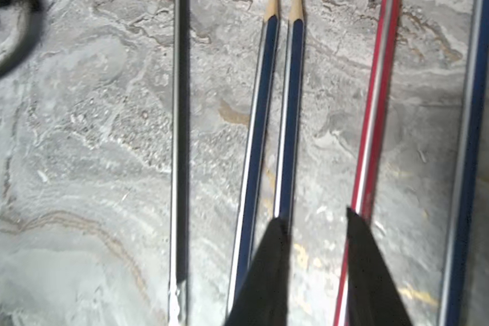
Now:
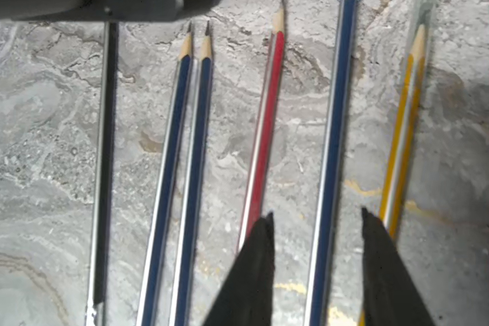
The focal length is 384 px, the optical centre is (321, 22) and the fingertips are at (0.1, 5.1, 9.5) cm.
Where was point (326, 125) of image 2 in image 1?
[459, 109]
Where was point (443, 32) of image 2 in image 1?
out of view
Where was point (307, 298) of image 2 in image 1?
[440, 311]
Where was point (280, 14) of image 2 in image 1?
out of view
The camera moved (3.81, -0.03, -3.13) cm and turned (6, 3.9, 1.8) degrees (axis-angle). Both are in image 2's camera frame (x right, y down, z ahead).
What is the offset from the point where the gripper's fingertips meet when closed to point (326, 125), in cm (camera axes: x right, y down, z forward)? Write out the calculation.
Match in image 1: (459, 109)
Lens distortion: small
Without the rotation = (459, 109) rotated by (-6, -3.9, -1.8) degrees = (437, 146)
Disparity in x = 437 − 326 = 111 px
Pixels from centre = 437 − 321 = 116 px
Depth = (focal length × move right − pixels from centre × move ahead) / disparity = (384 × 3.81 − 116 × (-3.13)) / 111 = (1463.04 − (-363.08)) / 111 = 1826.12 / 111 = 16.5 cm
Right of the camera ≈ 0.2 cm
Down from the camera ≈ 4.1 cm
From the fingertips = (right, down, depth) − fingertips = (0.2, 4.1, 16.5) − (0.1, 5.1, 9.5) = (0.1, -1.0, 7.0) cm
Would the fingertips close on that exact spot? no
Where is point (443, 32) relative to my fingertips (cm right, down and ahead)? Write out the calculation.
Match in image 1: out of view, so can't triangulate
Depth ≈ 15.8 cm
Right of the camera = (x − centre x) × depth / focal length = (443 − 321) × 15.8 / 384 = 5.0 cm
Down from the camera = (y − centre y) × depth / focal length = (32 − 22) × 15.8 / 384 = 0.4 cm
From the fingertips = (right, down, depth) − fingertips = (5.0, 0.4, 15.8) − (0.1, 5.1, 9.5) = (4.9, -4.7, 6.3) cm
Would the fingertips close on that exact spot? no
